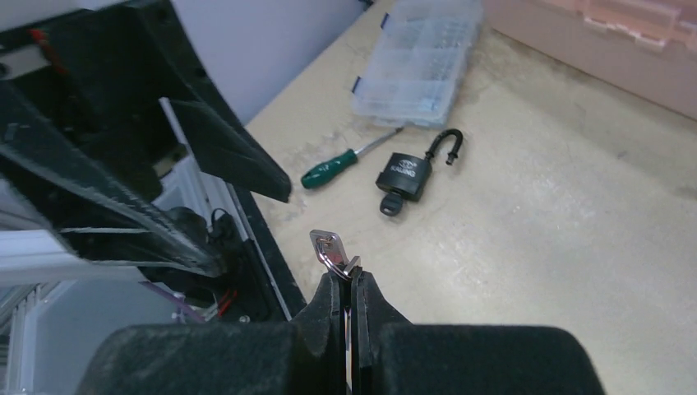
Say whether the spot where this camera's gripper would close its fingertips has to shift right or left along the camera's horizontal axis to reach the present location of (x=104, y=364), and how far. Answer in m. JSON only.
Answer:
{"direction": "left", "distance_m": 0.020}

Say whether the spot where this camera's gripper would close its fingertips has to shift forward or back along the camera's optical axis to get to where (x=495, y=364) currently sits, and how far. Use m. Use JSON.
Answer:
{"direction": "back", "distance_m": 0.117}

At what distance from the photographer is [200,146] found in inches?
8.30

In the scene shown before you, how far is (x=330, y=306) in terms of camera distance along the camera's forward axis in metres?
0.092

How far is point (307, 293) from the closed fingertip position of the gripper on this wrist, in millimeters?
329

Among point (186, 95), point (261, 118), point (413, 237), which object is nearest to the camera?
point (186, 95)

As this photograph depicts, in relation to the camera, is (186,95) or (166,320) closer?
(186,95)

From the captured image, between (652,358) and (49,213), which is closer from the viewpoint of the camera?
(49,213)

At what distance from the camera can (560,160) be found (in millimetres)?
378

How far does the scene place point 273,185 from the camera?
0.658 ft

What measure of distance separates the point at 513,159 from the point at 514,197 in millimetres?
48

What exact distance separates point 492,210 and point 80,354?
724 millimetres

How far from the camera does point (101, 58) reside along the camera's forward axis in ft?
0.562

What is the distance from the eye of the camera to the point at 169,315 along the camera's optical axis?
0.549 meters

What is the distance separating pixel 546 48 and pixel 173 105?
16.10 inches

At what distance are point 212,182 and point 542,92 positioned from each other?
53.2cm

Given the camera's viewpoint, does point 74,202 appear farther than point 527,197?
No

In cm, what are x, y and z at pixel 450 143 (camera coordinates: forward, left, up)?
(44.7, -12.0, 7.4)

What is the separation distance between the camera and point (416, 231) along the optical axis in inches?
16.65

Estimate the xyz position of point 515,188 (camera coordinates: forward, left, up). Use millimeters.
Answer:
(388, -176, 16)

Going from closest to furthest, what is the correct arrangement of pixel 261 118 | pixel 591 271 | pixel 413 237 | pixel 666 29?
pixel 666 29 → pixel 591 271 → pixel 413 237 → pixel 261 118

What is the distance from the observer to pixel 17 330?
745 mm

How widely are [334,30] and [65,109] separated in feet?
1.892

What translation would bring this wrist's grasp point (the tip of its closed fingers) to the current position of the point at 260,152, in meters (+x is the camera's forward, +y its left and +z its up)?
(0.047, 0.049, 0.053)

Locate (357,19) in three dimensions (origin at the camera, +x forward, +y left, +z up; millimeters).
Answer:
(669, -4, 344)

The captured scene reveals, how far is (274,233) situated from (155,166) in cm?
32.1

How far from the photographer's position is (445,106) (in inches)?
17.10
